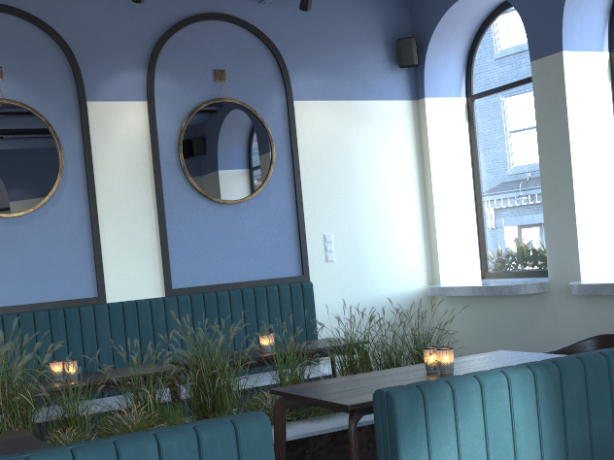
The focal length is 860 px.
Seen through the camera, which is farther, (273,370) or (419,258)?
(419,258)

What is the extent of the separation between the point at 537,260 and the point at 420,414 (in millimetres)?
5231

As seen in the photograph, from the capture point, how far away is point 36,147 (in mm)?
6235

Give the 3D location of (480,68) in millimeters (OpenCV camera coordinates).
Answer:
(1551, -1447, 8005)

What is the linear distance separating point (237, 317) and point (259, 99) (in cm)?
182

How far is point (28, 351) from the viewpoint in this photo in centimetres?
603

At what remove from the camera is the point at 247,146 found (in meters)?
7.10

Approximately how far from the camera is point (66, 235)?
248 inches

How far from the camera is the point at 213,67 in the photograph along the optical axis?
7.01m

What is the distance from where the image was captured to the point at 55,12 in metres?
6.40

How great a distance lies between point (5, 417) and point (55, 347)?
0.43 m

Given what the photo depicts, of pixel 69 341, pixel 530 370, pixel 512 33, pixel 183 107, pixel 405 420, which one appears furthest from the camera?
pixel 512 33

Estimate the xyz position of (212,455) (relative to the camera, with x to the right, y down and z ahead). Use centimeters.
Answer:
(-25, 59, 222)

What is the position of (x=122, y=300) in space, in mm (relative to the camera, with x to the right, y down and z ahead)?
(-1406, 537, 6488)

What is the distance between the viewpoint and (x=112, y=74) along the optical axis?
6.58m

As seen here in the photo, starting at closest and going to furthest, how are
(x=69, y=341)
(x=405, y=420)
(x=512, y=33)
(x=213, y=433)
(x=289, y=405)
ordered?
1. (x=213, y=433)
2. (x=405, y=420)
3. (x=289, y=405)
4. (x=69, y=341)
5. (x=512, y=33)

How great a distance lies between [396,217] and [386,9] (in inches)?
73.4

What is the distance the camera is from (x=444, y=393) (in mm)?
2608

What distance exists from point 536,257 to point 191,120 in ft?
10.3

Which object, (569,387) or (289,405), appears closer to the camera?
(569,387)

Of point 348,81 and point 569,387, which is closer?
point 569,387

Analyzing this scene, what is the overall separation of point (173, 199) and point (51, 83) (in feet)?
4.12

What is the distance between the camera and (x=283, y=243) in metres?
7.22
